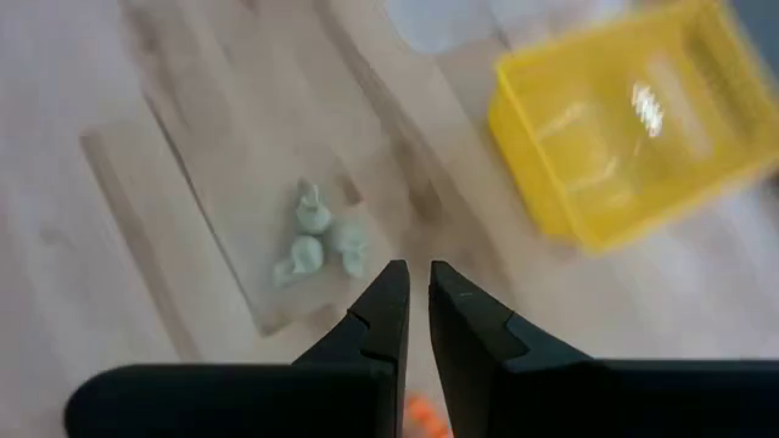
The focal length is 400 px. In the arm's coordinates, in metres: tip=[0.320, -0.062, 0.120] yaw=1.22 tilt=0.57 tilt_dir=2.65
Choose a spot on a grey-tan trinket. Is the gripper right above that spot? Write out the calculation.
Grey-tan trinket: pixel (319, 245)
Where the gripper would land: (385, 292)
Gap right in the picture ≈ -0.038 m
Gap up in the picture ≈ 0.025 m
Picture right, in the arm's axes = (cos(yaw), sin(yaw)) = (cos(1.22), sin(1.22)) = (0.344, 0.939)
Picture up, in the arm's axes = (-sin(yaw), cos(yaw)) = (-0.939, 0.344)
Move = gap right · picture right + gap up · picture up = -0.038 · (0.344, 0.939) + 0.025 · (-0.939, 0.344) = (-0.037, -0.027) m
Goal = tip + move = (0.320, -0.062) + (-0.037, -0.027) = (0.283, -0.089) m
Length of the move = √((-0.037)² + (-0.027)²) = 0.046 m
Lined up (within 0.02 m)? 0.046 ≥ 0.02, so no
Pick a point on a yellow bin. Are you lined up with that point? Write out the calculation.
Yellow bin: pixel (633, 122)
Where the gripper would land: (385, 292)
Gap right in the picture ≈ 0.173 m
Gap up in the picture ≈ 0.116 m
Picture right, in the arm's axes = (cos(yaw), sin(yaw)) = (cos(1.22), sin(1.22)) = (0.344, 0.939)
Picture up, in the arm's axes = (-sin(yaw), cos(yaw)) = (-0.939, 0.344)
Move = gap right · picture right + gap up · picture up = 0.173 · (0.344, 0.939) + 0.116 · (-0.939, 0.344) = (-0.049, 0.202) m
Goal = tip + move = (0.320, -0.062) + (-0.049, 0.202) = (0.271, 0.140) m
Length of the move = √((-0.049)² + 0.202²) = 0.208 m
Lined up (within 0.02 m)? 0.208 ≥ 0.02, so no
